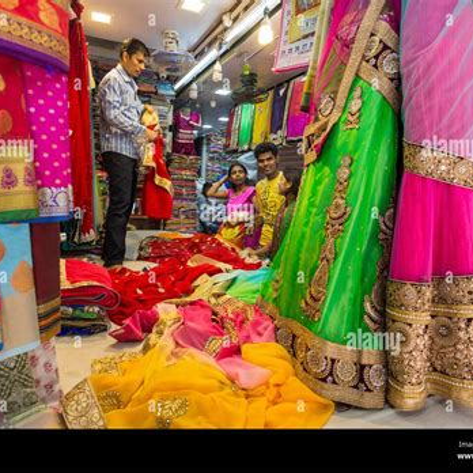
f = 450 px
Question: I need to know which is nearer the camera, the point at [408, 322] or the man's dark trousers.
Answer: The point at [408, 322]

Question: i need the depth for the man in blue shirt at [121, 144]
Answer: 3.39 m

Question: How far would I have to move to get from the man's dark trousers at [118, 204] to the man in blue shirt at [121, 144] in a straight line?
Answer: 0.45 m

